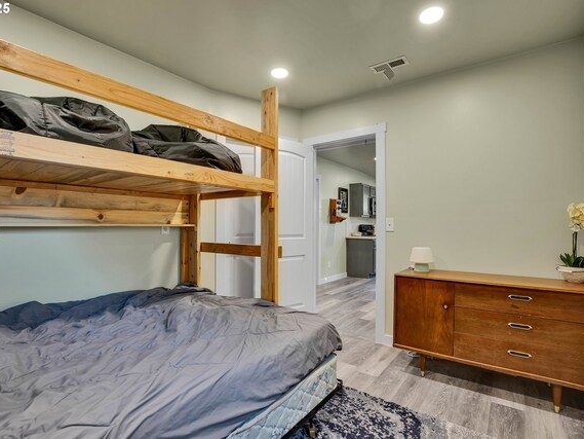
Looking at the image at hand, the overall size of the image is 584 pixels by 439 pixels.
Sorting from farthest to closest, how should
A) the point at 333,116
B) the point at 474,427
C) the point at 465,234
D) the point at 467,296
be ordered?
the point at 333,116 > the point at 465,234 > the point at 467,296 > the point at 474,427

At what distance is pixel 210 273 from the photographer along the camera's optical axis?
294 cm

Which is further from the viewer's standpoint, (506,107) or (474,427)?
(506,107)

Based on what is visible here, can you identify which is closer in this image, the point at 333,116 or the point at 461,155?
the point at 461,155

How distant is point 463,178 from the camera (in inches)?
103

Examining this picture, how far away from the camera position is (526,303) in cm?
197

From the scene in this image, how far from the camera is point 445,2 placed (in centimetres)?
183

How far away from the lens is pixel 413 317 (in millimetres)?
2378

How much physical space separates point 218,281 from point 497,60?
314 cm

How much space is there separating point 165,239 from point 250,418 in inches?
74.2

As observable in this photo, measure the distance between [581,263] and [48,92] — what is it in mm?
3795

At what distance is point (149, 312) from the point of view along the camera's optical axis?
1.81m

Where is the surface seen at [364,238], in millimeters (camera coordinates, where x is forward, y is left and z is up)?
(6553, -1593, -405)

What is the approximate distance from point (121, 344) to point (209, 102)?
2.40 meters

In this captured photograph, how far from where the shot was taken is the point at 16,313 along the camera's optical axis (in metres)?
1.70

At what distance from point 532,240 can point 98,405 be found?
2.86 metres

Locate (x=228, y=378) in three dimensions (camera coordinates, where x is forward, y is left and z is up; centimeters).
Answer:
(111, 24, -59)

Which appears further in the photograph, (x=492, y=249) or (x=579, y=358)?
(x=492, y=249)

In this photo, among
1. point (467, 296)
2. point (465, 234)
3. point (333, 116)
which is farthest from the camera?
point (333, 116)

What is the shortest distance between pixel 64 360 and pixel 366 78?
2.99 m

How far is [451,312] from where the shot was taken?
7.30 feet

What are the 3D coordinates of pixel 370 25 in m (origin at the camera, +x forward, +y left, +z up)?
(2.05, -0.53, 1.33)

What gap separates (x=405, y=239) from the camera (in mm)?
2894
